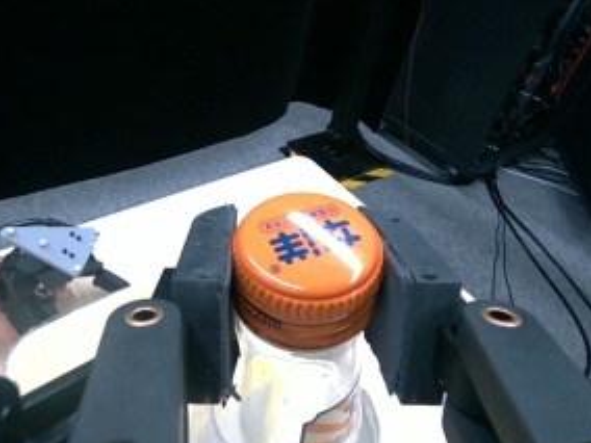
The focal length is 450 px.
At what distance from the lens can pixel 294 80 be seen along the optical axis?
169.8 cm

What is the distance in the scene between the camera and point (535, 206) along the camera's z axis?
184.1 centimetres

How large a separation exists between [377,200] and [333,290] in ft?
5.485

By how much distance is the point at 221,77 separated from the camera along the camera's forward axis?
1.472 meters

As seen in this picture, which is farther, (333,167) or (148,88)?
(333,167)

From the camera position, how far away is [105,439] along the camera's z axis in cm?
4.6

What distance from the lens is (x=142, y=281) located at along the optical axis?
0.522 metres

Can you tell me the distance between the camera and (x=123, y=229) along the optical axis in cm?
57.8

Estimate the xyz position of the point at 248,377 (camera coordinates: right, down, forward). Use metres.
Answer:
(-0.009, 0.031, 0.089)

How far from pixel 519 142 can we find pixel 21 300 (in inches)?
80.43

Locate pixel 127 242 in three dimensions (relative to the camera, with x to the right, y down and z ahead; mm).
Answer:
(-214, 27, 563)

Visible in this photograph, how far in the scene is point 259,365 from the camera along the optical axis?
3.40 inches

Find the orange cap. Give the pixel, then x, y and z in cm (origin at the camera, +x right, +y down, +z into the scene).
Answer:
(309, 254), at (0.2, 0.6, 8.2)

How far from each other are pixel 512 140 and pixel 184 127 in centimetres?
138.6

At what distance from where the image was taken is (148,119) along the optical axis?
140.2 centimetres

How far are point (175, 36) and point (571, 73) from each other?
5.261ft

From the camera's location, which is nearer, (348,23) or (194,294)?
(194,294)

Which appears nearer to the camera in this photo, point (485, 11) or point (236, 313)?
point (236, 313)
